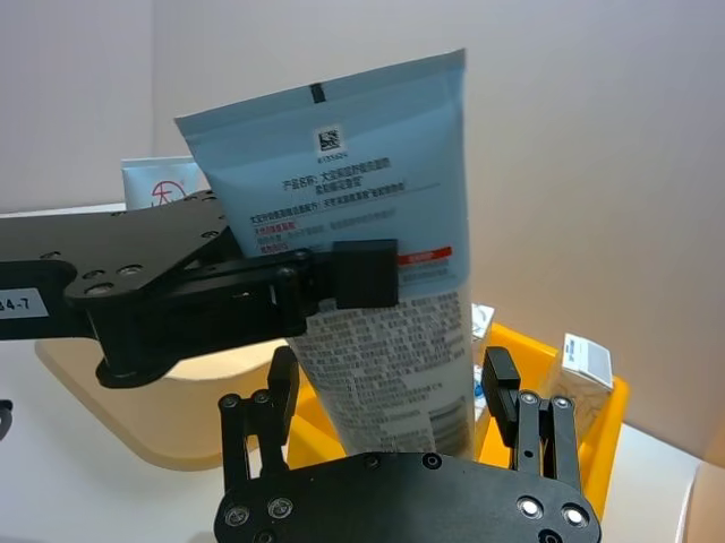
(1) Tell me which of the surface at [165, 283] and the surface at [539, 152] is more distant from the lens.
[A] the surface at [539, 152] [B] the surface at [165, 283]
Solution: [A] the surface at [539, 152]
(2) how far apart the surface at [539, 152] and the surface at [645, 446]
[A] 9.7 cm [B] 51.5 cm [C] 17.0 cm [D] 29.6 cm
Solution: [D] 29.6 cm
(3) depth from camera for the surface at [421, 72]
[A] 11.0 cm [B] 22.8 cm
Solution: [A] 11.0 cm
(4) Need depth of the surface at [444, 129] from the camera.
[A] 10.9 cm [B] 5.8 cm
Solution: [A] 10.9 cm
(5) Calculate the distance from the surface at [421, 72] to the surface at [364, 467].
[A] 5.2 cm [B] 20.6 cm [C] 10.3 cm [D] 41.3 cm
Solution: [C] 10.3 cm
